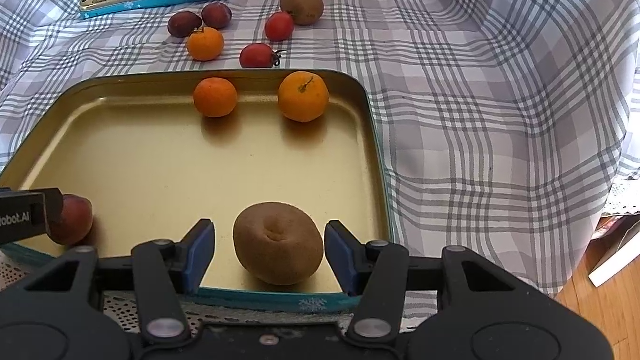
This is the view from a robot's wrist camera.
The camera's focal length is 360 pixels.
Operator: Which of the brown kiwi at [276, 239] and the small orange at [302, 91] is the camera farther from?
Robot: The small orange.
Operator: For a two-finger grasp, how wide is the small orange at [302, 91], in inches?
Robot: 1.7 inches.
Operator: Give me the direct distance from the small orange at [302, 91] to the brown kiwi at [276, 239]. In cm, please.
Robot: 15.0 centimetres.
